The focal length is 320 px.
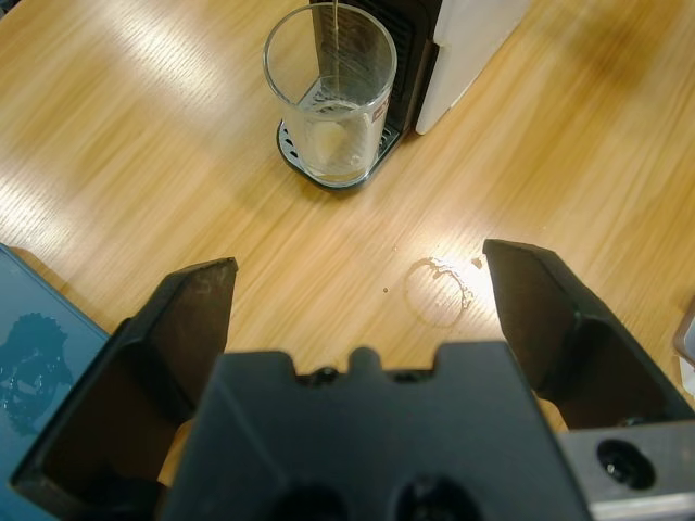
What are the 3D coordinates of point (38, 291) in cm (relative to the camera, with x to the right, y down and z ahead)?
(-25.8, 0.8, 25.8)

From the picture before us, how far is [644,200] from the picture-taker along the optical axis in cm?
28.5

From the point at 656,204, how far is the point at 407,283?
0.239 meters

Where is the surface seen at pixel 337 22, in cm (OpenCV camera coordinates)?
(-1.0, -15.4, 19.0)

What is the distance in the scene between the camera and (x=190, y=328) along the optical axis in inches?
3.51

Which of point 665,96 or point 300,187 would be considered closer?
point 300,187

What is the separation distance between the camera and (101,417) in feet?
0.208

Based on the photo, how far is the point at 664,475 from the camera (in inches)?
1.68

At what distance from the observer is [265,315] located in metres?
0.262

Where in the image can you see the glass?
[328,93]

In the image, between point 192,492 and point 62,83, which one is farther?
point 62,83

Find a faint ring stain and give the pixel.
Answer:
(440, 293)

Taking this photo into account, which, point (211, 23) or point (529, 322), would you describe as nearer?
point (529, 322)

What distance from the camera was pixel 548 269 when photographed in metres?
0.086

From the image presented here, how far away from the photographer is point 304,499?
4.1 cm

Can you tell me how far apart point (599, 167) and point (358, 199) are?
8.70 inches

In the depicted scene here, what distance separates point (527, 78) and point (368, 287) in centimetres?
25.0

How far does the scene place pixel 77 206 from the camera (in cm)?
27.2

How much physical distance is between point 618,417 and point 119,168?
14.10 inches
